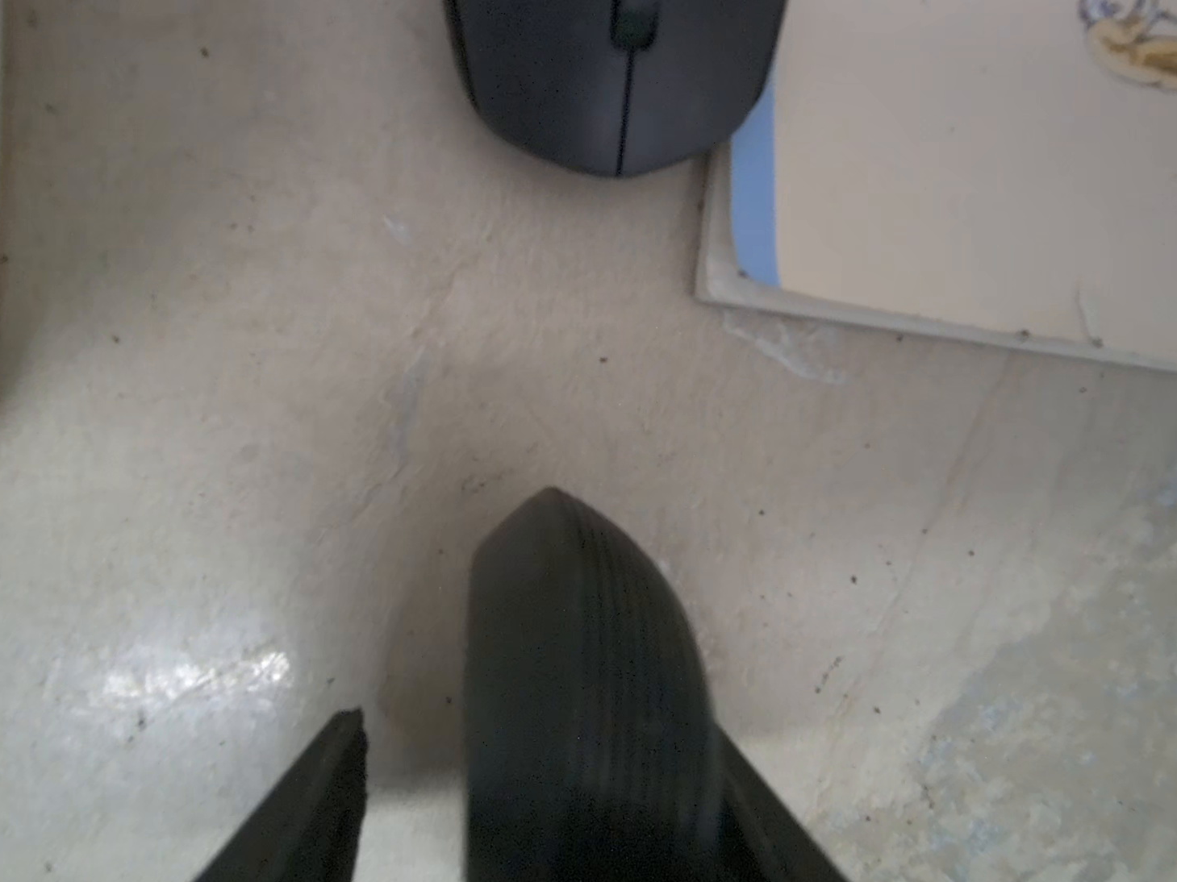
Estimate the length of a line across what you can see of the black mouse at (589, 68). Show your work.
Physical size ≈ 5.1 cm
Edge pixels: (459, 68), (769, 68)
Size in pixels = 769 − 459 = 310 px
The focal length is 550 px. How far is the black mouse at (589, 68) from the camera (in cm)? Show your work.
Distance = focal length × physical size ÷ size in pixels = 550 × 5.1 ÷ 310 = 9.0 cm
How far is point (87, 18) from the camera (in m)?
0.087
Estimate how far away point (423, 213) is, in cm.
9.9
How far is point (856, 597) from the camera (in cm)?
12.4
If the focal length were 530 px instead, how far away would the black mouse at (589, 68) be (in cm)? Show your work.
Distance = focal length × physical size ÷ size in pixels = 530 × 5.1 ÷ 310 = 8.7 cm
